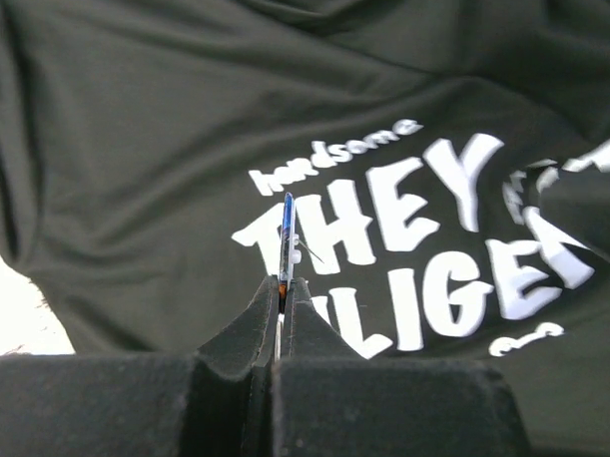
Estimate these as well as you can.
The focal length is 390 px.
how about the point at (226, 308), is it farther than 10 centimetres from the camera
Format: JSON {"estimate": true}
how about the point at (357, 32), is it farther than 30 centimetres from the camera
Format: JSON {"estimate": false}
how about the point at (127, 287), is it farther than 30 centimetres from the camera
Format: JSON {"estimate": false}
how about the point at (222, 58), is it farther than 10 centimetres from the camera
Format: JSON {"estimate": true}
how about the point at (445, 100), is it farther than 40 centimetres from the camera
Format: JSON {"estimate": false}
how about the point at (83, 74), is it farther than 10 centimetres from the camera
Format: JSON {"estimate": true}
